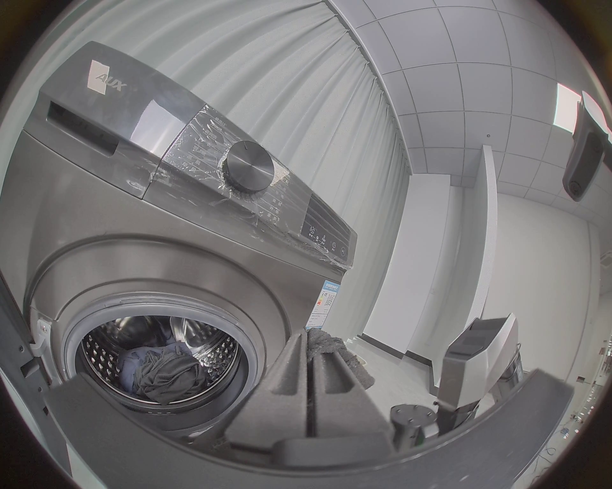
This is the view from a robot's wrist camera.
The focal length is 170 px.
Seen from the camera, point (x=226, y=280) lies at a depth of 7.7 in.
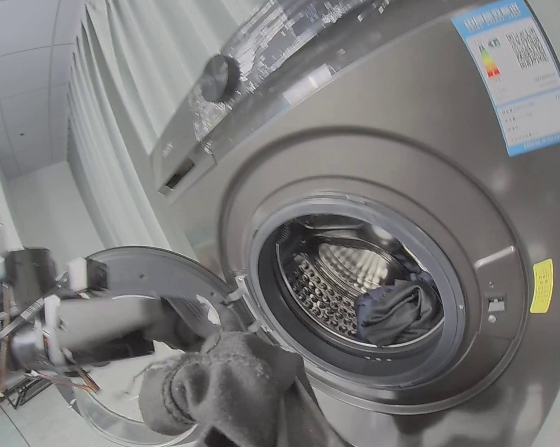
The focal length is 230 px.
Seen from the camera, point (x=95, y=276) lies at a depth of 6.4 in.
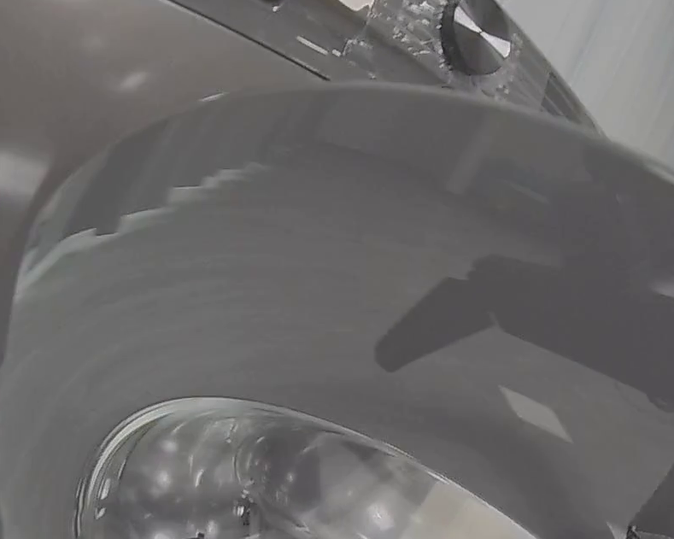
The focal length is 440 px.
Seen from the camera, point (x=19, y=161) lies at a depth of 7.7 in.
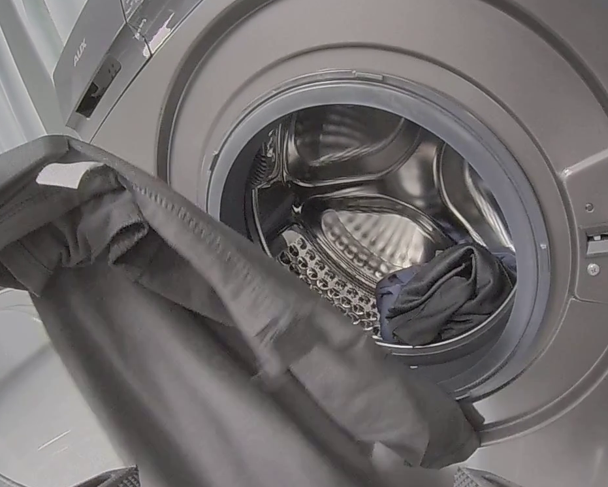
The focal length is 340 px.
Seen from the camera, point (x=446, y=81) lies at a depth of 7.6 in.
